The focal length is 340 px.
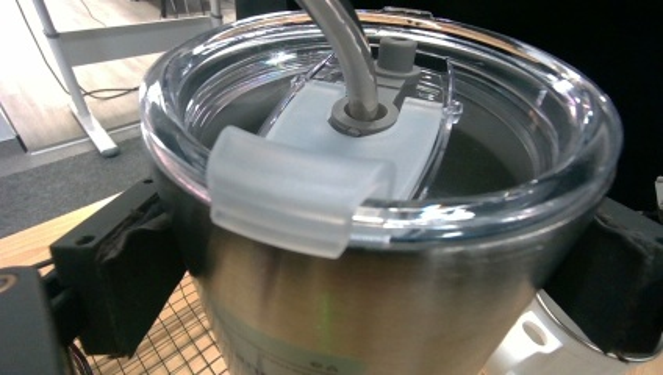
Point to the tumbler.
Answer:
(376, 274)

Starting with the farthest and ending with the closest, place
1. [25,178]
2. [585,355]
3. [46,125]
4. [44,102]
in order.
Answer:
[44,102]
[46,125]
[25,178]
[585,355]

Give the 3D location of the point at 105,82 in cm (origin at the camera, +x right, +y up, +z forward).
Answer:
(-129.1, 60.5, 192.3)

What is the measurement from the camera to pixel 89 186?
128.7cm

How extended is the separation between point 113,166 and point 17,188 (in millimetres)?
309

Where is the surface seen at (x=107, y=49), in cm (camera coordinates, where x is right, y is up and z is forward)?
(-103.4, 63.9, 154.9)

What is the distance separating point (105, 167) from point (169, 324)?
1343 mm

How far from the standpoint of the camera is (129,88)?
1.903 metres

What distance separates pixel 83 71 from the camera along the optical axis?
1.994 m

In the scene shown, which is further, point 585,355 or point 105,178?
point 105,178

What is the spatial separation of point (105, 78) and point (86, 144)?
69.5 cm

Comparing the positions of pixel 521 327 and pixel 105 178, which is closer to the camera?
pixel 521 327

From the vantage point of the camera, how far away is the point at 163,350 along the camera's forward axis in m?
0.281

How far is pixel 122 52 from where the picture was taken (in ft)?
5.271

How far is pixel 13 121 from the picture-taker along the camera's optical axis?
1539 millimetres

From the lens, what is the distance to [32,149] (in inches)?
55.36

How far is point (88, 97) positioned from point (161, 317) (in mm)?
1943

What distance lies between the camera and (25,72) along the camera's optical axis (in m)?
1.887
